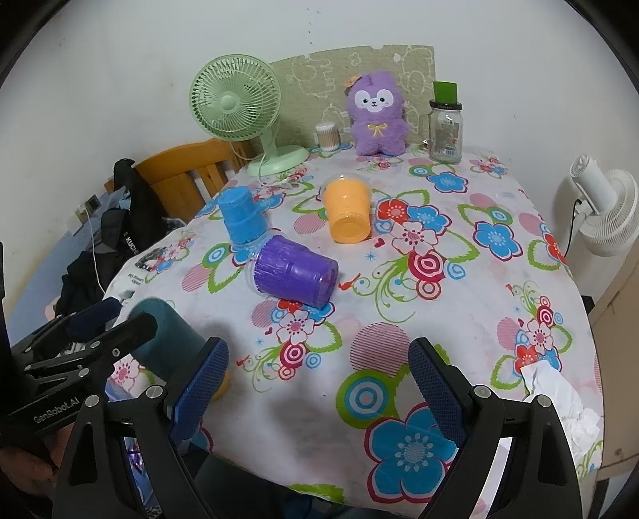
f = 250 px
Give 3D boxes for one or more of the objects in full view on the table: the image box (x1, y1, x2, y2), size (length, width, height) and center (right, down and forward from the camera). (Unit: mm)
purple cup: [252, 235, 339, 309]; [76, 51, 68]; [-23, 24, 257] mm

